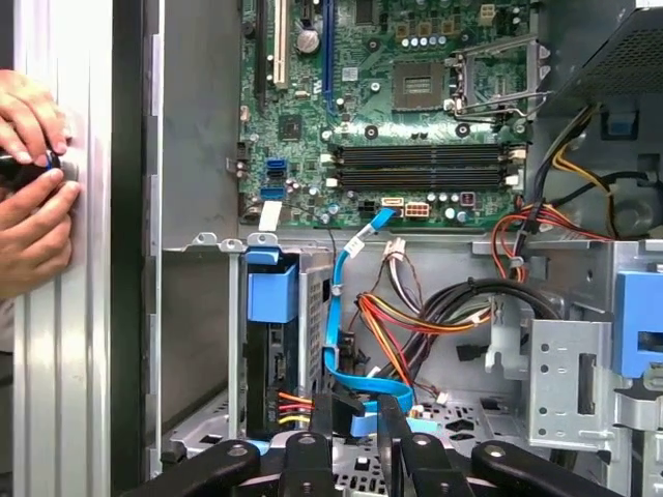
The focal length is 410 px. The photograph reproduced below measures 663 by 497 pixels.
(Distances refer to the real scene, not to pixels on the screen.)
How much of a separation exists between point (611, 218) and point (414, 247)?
0.146 meters

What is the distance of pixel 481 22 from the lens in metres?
0.328

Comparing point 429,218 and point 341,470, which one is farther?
point 429,218

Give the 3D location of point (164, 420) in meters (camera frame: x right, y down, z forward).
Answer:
(-0.105, 0.105, 0.254)

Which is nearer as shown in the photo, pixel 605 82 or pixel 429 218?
pixel 605 82

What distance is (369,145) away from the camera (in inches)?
13.90

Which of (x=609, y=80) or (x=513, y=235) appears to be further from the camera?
(x=513, y=235)

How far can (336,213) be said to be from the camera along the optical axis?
35.6cm

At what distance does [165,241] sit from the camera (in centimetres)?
27.6

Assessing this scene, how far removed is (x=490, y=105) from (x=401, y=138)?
74mm

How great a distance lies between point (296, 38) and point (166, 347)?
0.923 feet

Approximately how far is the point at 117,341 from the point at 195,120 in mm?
172

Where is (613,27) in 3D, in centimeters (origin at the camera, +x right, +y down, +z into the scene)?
(14.3, -11.5, 20.6)

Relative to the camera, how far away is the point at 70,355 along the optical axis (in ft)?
1.423

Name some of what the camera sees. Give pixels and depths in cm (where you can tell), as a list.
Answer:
- disk (270, 357): 22.9 cm
- flat blue data cable (334, 310)

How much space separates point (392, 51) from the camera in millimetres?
348

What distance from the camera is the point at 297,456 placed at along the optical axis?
0.344ft

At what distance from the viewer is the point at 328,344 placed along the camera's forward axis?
0.289 m
